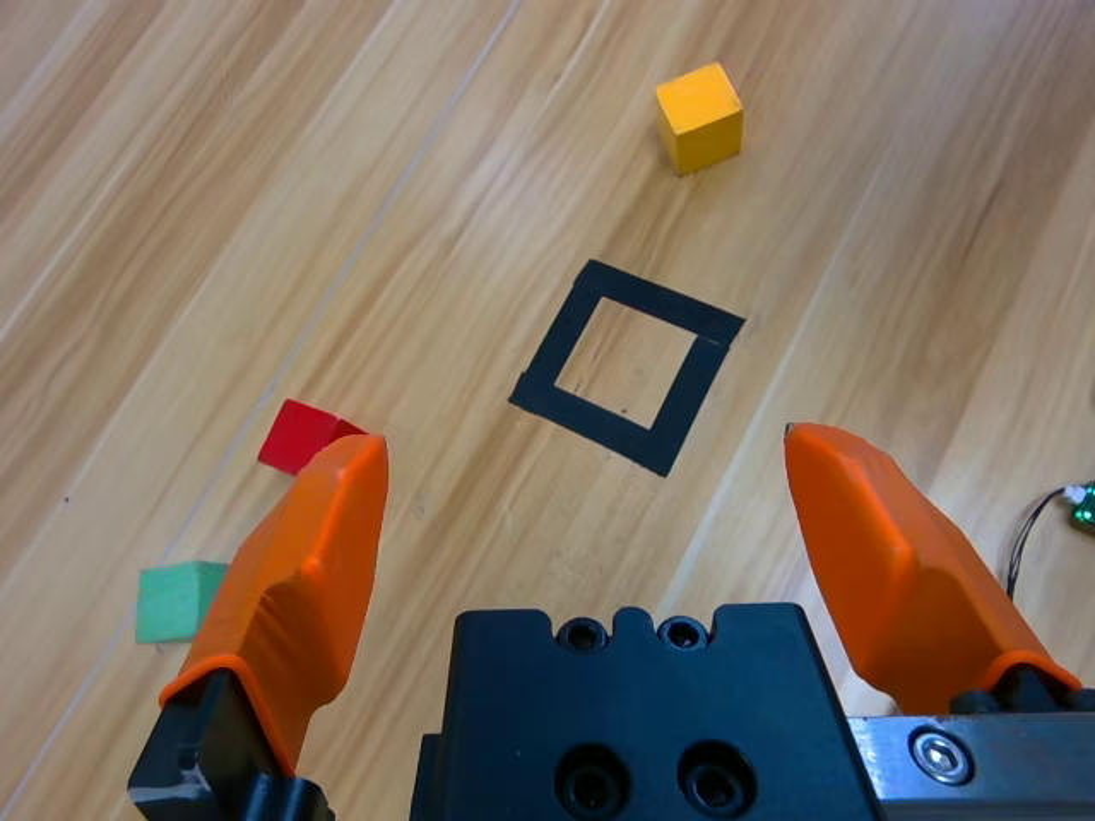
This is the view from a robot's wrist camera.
In image pixel coordinates, with x growing rightward, does the yellow cube at pixel 702,118 have a smaller x value than the green cube at pixel 177,597? No
If a zoomed-in crop is centered on the green cube at pixel 177,597 and I want it on the yellow cube at pixel 702,118 instead, which way do I slide the crop, left or right? Right
